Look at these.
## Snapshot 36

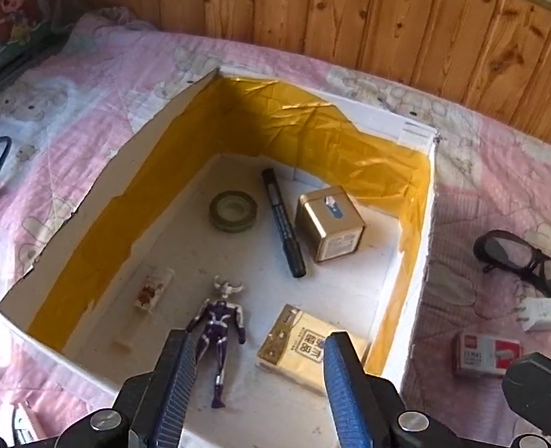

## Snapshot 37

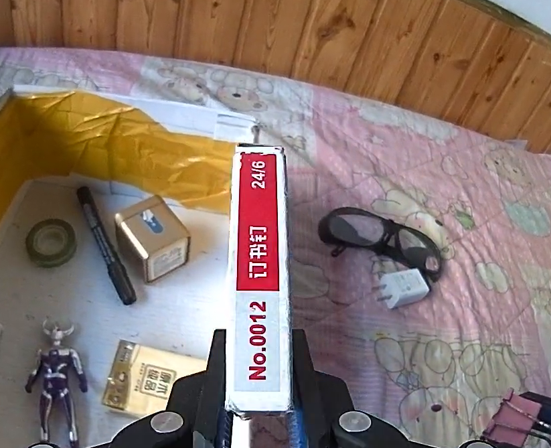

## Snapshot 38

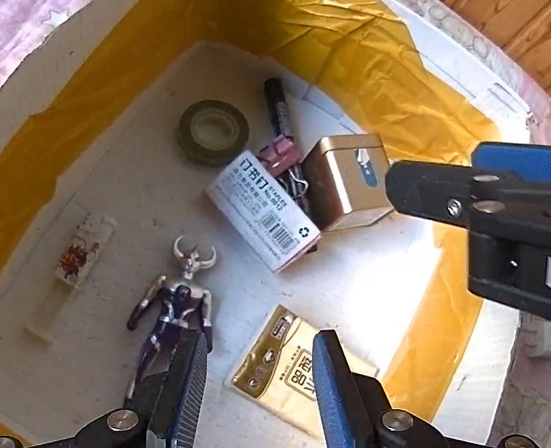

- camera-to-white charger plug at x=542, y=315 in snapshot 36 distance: 13.5 inches
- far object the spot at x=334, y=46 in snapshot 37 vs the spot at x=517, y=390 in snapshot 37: the spot at x=334, y=46 in snapshot 37
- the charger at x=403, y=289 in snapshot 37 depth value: 14.9 inches
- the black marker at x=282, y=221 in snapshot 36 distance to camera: 15.6 inches
